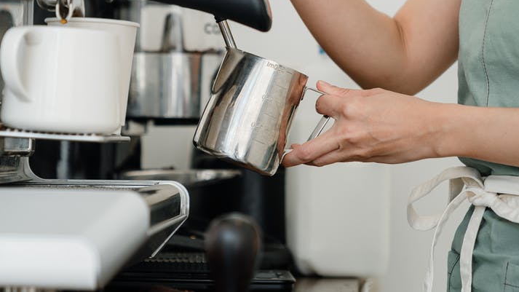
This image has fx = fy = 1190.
Please work out how wide the white ceramic cup at (60, 79) is. 0.09 m
Set the gripper width for the stainless steel milk pitcher: how wide is it? 0.09 m
Estimate the true distance between the stainless steel milk pitcher at (251, 112) and the white ceramic cup at (60, 79). 0.24 m
